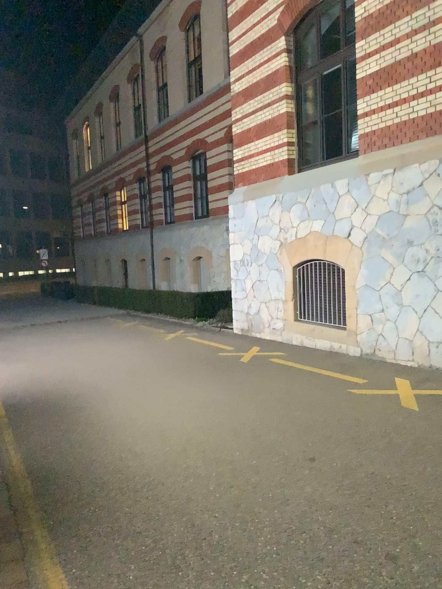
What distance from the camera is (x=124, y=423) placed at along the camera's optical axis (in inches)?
194

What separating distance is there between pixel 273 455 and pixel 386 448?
35.2 inches

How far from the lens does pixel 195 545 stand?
9.16 feet

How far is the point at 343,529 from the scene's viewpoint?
2.82 metres

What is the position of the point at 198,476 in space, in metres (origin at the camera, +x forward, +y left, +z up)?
(3.67, 0.17, -1.41)

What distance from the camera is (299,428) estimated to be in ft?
14.7

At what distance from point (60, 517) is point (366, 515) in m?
1.96

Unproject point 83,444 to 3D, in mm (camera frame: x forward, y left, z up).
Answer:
(4430, 1242, -1414)

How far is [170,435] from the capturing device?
15.0 ft

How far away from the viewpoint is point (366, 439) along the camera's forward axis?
13.4 feet

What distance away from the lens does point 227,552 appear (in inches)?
106

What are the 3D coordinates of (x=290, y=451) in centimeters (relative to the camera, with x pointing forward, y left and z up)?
(401, -57, -134)

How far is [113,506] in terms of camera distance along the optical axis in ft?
10.9

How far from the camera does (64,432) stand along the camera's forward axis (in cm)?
472
